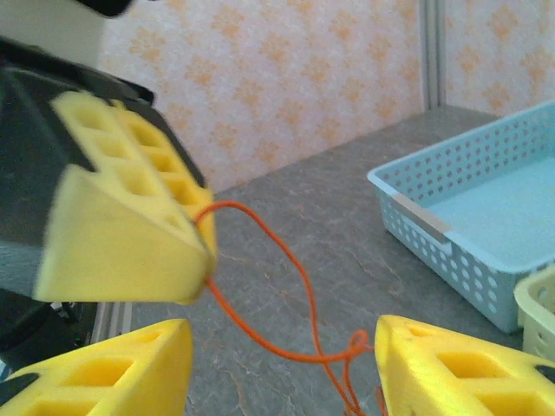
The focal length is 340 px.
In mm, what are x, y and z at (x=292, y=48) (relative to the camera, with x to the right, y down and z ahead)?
(22, -293, 632)

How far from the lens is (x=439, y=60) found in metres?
0.708

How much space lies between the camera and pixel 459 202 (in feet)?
1.448

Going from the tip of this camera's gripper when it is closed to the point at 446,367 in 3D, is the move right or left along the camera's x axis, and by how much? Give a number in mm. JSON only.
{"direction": "right", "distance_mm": 32}

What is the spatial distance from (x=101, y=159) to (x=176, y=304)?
379 mm

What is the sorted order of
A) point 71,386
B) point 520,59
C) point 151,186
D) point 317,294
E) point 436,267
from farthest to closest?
point 520,59
point 317,294
point 436,267
point 151,186
point 71,386

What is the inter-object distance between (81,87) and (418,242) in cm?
33.7

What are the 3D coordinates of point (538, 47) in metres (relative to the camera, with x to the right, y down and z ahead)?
(0.403, -0.247, 0.525)

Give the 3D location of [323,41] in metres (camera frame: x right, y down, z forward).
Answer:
(0.082, -0.314, 0.645)

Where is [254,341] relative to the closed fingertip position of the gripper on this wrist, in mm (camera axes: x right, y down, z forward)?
(-27, 105, 252)

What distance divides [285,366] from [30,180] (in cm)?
29.0

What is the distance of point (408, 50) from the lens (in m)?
0.707

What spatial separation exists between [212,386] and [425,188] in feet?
1.112

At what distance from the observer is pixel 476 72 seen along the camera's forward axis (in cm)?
64.9

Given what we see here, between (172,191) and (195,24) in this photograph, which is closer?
(172,191)

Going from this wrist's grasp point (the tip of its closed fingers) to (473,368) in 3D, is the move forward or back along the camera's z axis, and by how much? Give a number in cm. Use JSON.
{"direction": "back", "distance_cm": 2.2}

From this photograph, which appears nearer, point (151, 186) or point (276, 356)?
point (151, 186)

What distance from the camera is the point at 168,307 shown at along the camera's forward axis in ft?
1.391

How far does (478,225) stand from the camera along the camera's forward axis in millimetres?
397

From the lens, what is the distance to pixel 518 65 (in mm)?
566

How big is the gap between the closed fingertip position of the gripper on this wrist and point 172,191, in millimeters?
54

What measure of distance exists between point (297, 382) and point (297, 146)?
50.8 cm

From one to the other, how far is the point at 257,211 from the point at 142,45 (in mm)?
333

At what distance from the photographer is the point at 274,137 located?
69.5 cm

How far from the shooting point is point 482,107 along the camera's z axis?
26.22 inches

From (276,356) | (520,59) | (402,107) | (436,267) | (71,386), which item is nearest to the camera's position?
(71,386)

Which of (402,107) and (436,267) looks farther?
(402,107)
